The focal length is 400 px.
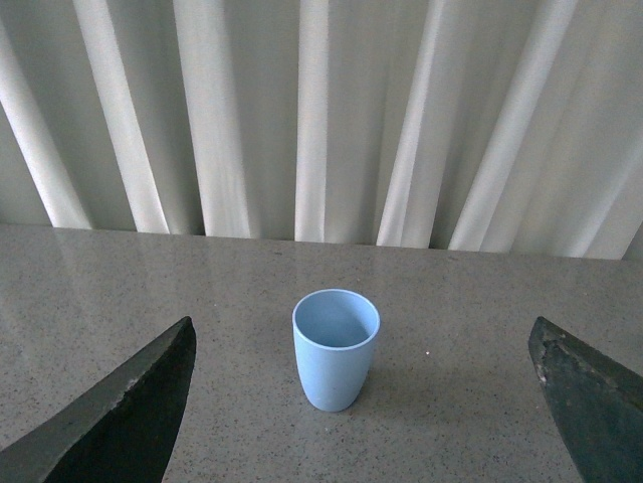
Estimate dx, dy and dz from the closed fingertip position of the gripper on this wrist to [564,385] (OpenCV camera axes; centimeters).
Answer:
(4.4, 0.9, -1.6)

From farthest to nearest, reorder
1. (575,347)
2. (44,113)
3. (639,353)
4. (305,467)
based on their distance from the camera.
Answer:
(44,113) → (639,353) → (305,467) → (575,347)

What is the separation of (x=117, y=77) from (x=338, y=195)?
1.115ft

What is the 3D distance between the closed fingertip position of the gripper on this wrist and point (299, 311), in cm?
27.7

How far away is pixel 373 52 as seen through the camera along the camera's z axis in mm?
516

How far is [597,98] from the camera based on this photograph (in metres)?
0.53

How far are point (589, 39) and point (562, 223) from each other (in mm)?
277

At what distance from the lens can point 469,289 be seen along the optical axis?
0.57 meters

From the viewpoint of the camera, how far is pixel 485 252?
654mm

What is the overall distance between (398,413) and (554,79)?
0.45 metres

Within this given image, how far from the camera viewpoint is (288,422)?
0.39 metres

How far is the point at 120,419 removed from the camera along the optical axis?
0.07 m

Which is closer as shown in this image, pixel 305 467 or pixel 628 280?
pixel 305 467

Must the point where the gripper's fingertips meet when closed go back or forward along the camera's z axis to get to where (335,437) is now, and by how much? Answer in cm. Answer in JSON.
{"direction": "forward", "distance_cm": 27.2}

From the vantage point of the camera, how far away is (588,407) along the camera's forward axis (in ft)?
0.26

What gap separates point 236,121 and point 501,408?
47.6 cm

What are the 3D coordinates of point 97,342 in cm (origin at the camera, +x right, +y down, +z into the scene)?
(-26.2, 11.2, 46.8)

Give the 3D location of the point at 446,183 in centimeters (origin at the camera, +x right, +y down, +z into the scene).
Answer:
(19.3, -9.8, 61.5)

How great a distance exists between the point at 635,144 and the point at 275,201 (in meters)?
0.52

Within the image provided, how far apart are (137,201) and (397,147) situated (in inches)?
16.55

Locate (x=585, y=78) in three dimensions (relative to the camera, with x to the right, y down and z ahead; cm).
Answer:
(34.2, -21.7, 51.3)

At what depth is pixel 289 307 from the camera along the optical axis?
52.9 cm

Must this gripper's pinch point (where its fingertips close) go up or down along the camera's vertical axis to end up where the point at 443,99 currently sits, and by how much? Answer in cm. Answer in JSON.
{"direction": "up", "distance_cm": 20.9}

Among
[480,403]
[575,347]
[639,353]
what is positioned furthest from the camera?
[639,353]

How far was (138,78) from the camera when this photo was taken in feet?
1.73

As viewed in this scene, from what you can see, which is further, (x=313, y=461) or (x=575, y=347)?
(x=313, y=461)
